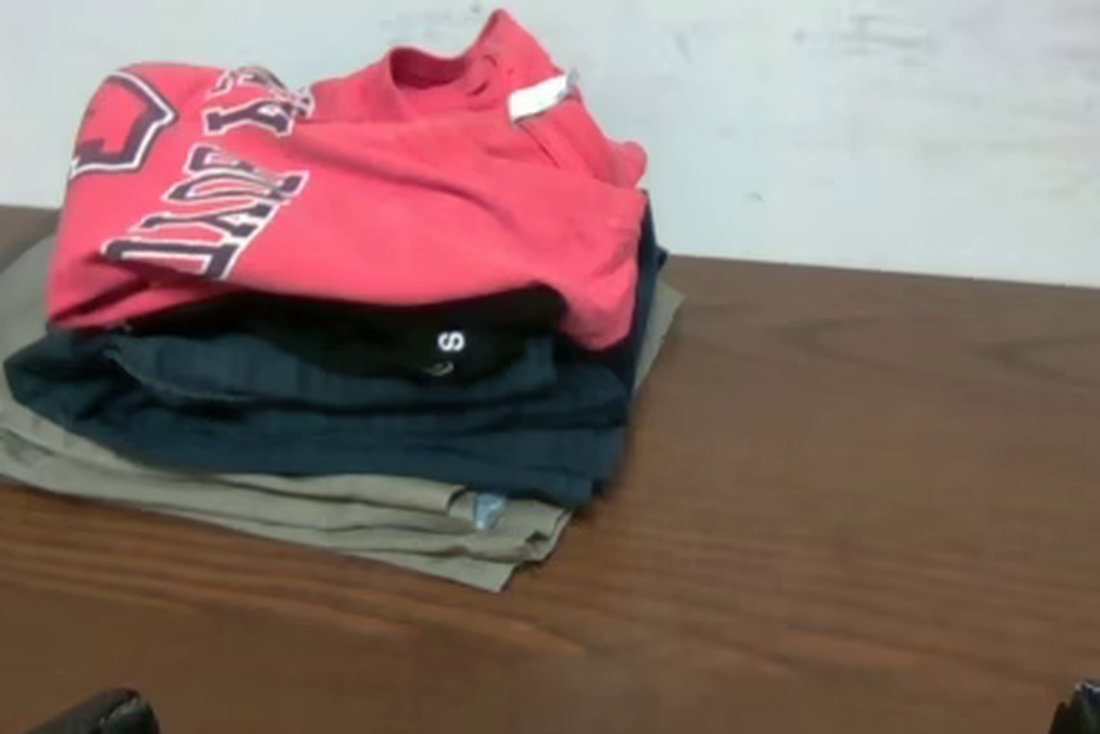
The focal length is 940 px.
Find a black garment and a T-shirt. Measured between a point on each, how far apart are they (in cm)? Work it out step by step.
Black garment: pixel (209, 400), depth ≈ 34.8 cm
T-shirt: pixel (368, 189), depth ≈ 35.9 cm
Offset across the image ≈ 9.9 cm
Depth offset = 35.9 − 34.8 = 1.1 cm
Total distance = √(offset across the image² + depth offset²) = √(9.9² + 1.1²) = 10.0 cm
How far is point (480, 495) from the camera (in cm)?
35.7
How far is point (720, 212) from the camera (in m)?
0.60
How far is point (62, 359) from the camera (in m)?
0.36
